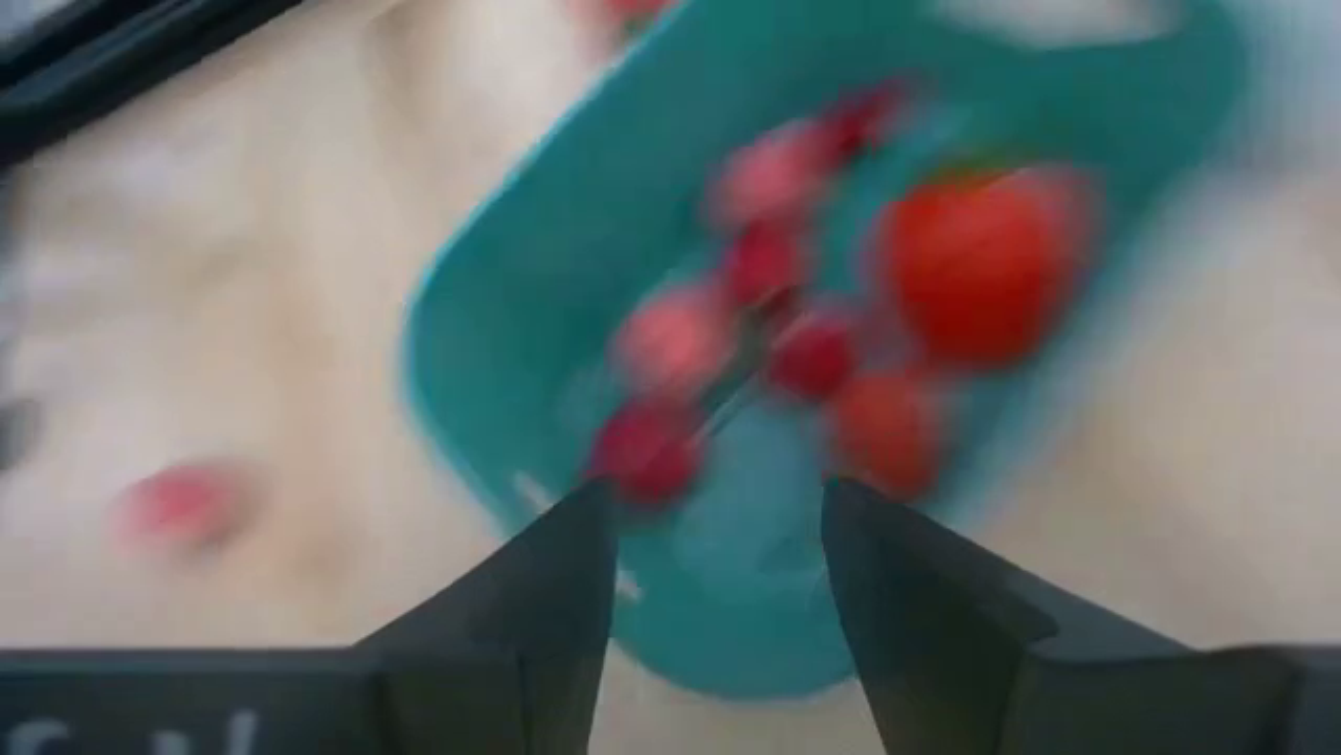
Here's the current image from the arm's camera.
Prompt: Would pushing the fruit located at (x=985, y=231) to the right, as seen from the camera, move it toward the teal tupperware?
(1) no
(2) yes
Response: 1

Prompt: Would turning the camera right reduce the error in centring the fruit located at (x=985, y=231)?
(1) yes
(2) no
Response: 1

